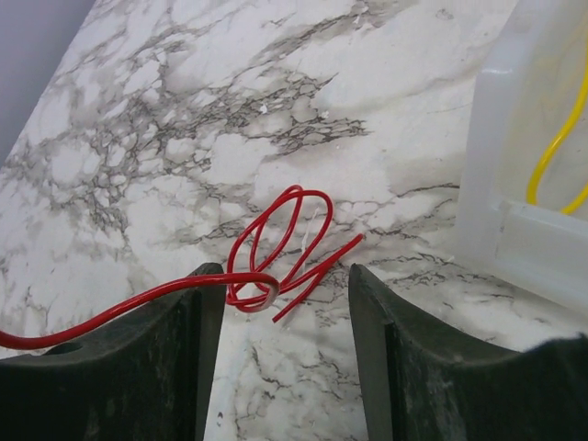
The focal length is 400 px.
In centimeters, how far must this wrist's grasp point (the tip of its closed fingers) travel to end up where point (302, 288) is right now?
6.0

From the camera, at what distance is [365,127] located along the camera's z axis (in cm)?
22.7

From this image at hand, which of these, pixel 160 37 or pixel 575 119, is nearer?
pixel 575 119

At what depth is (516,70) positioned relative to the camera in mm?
105

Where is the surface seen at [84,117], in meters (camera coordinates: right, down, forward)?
(-0.241, -0.119, 0.458)

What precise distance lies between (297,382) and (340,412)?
2.6cm

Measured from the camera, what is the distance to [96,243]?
33.5 centimetres

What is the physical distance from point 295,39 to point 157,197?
0.159 meters

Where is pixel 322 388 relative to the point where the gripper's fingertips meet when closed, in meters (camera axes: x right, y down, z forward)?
(0.016, 0.056, 0.031)

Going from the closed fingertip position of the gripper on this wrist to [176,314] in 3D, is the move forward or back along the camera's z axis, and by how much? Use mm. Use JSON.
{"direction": "back", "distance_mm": 52}

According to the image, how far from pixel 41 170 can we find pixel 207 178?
294 mm

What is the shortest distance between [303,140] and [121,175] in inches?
7.57

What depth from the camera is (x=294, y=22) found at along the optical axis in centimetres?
30.7

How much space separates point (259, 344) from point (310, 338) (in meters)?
0.030

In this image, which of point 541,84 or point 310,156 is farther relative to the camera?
point 310,156

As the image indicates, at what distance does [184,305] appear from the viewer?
102 millimetres

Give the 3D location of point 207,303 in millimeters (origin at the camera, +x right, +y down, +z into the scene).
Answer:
(-26, 25, 120)

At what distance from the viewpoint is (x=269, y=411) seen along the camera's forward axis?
189mm

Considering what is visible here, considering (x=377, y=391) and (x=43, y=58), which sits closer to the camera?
(x=377, y=391)

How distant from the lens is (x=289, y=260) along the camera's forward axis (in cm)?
21.8

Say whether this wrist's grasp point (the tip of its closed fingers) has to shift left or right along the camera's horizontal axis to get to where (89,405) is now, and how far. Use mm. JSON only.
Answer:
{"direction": "left", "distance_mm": 26}

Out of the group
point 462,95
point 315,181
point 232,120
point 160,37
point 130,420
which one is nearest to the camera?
point 130,420

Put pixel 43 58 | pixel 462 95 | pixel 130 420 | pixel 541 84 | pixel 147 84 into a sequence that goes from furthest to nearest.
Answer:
pixel 43 58, pixel 147 84, pixel 462 95, pixel 541 84, pixel 130 420

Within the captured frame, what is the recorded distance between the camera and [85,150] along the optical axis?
0.419m

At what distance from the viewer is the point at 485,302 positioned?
6.19 inches

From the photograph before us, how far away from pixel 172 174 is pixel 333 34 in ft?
0.520

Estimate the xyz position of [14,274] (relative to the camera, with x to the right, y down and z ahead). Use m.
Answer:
(-0.279, 0.054, 0.397)
